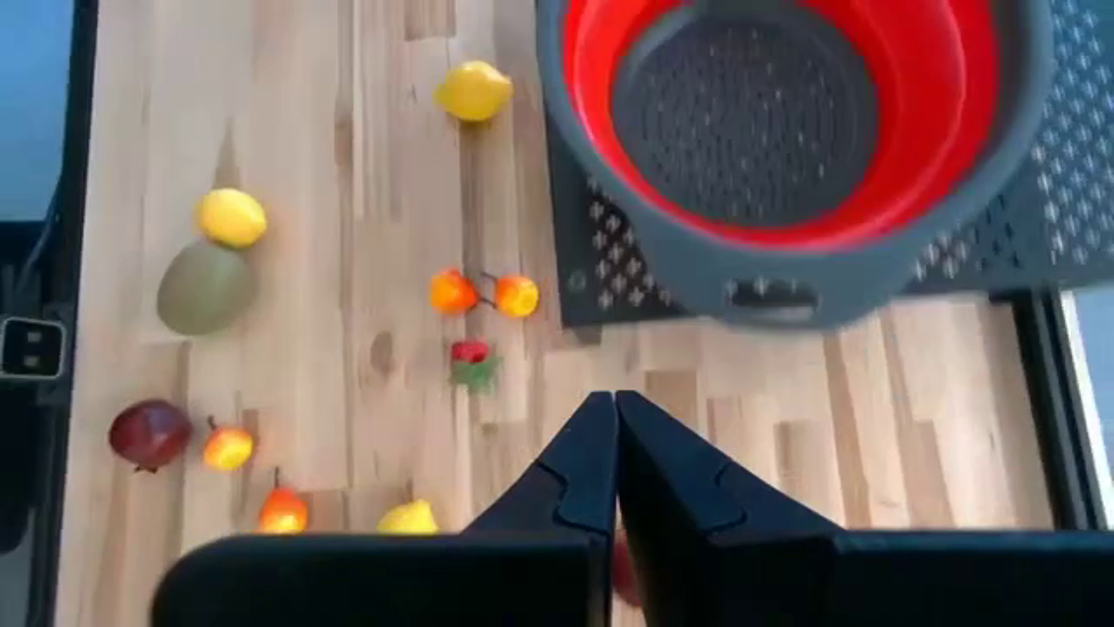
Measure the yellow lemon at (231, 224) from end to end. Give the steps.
True size ≈ 4.3 cm
Edges: (231, 188), (231, 246)
Apparent size = 246 - 188 = 58 px
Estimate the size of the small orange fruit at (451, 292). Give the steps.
True size ≈ 3.3 cm
Edges: (430, 292), (476, 292)
Apparent size = 476 - 430 = 46 px
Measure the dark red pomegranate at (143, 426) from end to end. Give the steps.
True size ≈ 4.6 cm
Edges: (126, 410), (173, 456)
Apparent size = √((173 - 126)² + (456 - 410)²) = 66 px
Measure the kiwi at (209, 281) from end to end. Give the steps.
True size ≈ 6.9 cm
Edges: (184, 333), (226, 249)
Apparent size = √((226 - 184)² + (333 - 249)²) = 94 px
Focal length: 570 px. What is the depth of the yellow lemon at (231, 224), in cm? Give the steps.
Depth = focal length · true size / apparent size = 570 · 4.3 / 58 = 42.3 cm
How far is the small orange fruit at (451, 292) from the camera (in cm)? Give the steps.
Depth = focal length · true size / apparent size = 570 · 3.3 / 46 = 40.9 cm
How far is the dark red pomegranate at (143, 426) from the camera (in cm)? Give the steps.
Depth = focal length · true size / apparent size = 570 · 4.6 / 66 = 39.7 cm
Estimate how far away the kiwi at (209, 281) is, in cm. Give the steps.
Depth = focal length · true size / apparent size = 570 · 6.9 / 94 = 41.8 cm
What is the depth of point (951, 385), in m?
0.408
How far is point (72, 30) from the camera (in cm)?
49.5
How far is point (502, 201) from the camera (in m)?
0.449
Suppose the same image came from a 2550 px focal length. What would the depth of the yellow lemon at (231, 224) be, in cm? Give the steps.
Depth = focal length · true size / apparent size = 2550 · 4.3 / 58 = 189.1 cm
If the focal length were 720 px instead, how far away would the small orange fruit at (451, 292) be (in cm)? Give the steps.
Depth = focal length · true size / apparent size = 720 · 3.3 / 46 = 51.7 cm
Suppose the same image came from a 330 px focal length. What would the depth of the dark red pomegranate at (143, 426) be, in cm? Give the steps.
Depth = focal length · true size / apparent size = 330 · 4.6 / 66 = 23.0 cm
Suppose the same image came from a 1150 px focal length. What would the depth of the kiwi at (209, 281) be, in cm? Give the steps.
Depth = focal length · true size / apparent size = 1150 · 6.9 / 94 = 84.4 cm
